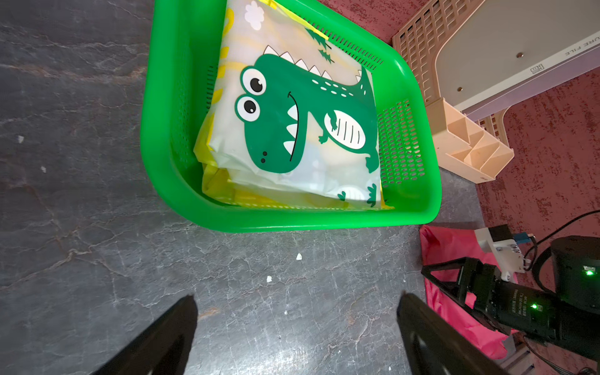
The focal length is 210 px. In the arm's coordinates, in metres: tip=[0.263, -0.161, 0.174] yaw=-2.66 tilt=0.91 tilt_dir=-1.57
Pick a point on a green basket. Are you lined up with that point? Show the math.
Green basket: at (176, 175)
Going straight down, the gripper lands at: (222, 277)
Gap right in the image ≈ -0.057 m
Gap up in the image ≈ 0.072 m
Image right, in the arm's axes = (cos(yaw), sin(yaw)) = (cos(-2.66), sin(-2.66)) = (-0.886, -0.463)
Image up, in the arm's axes = (-sin(yaw), cos(yaw)) = (0.463, -0.886)
Move = gap right × image right + gap up × image up = -0.057 × (-0.886, -0.463) + 0.072 × (0.463, -0.886) = (0.084, -0.037) m
New position = tip + move = (0.263, -0.161) + (0.084, -0.037) = (0.347, -0.198) m
Length of the move = √(0.084² + (-0.037)²) = 0.092 m
Lined up (within 0.02 m)? 0.092 ≥ 0.02, so no
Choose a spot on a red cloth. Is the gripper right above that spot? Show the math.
Red cloth: at (447, 244)
Going straight down, the gripper lands at: (222, 277)
Gap right in the image ≈ 0.415 m
Gap up in the image ≈ 0.040 m
Image right, in the arm's axes = (cos(yaw), sin(yaw)) = (cos(-2.66), sin(-2.66)) = (-0.886, -0.463)
Image up, in the arm's axes = (-sin(yaw), cos(yaw)) = (0.463, -0.886)
Move = gap right × image right + gap up × image up = 0.415 × (-0.886, -0.463) + 0.040 × (0.463, -0.886) = (-0.349, -0.228) m
New position = tip + move = (0.263, -0.161) + (-0.349, -0.228) = (-0.086, -0.389) m
Length of the move = √((-0.349)² + (-0.228)²) = 0.417 m
Lined up (within 0.02 m)? 0.417 ≥ 0.02, so no
